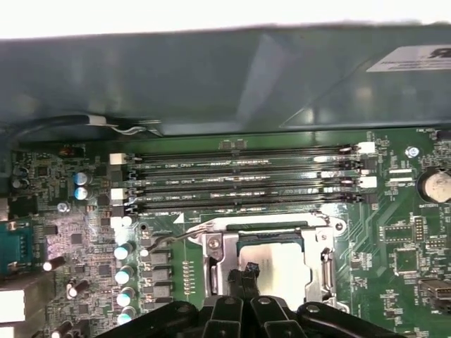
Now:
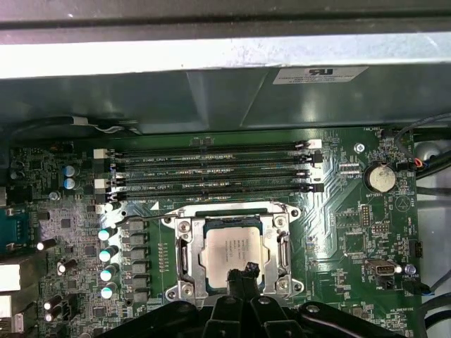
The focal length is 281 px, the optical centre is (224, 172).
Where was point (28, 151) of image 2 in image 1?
[33, 155]
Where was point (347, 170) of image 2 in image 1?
[398, 177]
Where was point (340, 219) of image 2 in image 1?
[389, 233]
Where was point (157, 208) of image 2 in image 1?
[182, 221]
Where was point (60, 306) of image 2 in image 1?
[70, 334]
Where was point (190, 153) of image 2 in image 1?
[220, 158]
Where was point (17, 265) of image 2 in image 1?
[21, 291]
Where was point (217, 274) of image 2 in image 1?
hidden
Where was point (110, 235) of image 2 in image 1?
[128, 253]
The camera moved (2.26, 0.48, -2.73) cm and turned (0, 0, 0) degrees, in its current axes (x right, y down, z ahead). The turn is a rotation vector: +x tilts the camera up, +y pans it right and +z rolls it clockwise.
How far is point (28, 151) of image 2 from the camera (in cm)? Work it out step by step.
Same point in image 1: (33, 155)
Lens distortion: small
Corrected for the turn = (33, 155) rotated by (0, 0, 0) degrees = (33, 155)
Disparity in x = 33 - 28 = 5 px, too small to triangulate
Depth by eye ≈ 20.6 cm
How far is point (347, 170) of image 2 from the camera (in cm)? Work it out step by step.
Same point in image 1: (398, 177)
Lens distortion: small
Corrected for the turn = (398, 177) rotated by (0, 0, 0) degrees = (398, 177)
Disparity in x = 398 - 347 = 51 px
Pixels from centre = 398 - 224 = 174 px
Depth = (focal length · move right - pixels from centre · move ahead) / disparity = (281 · 2.26 - 174 · (-2.73)) / 51 = (635.06 - (-475.02)) / 51 = 1110.08 / 51 = 21.8 cm
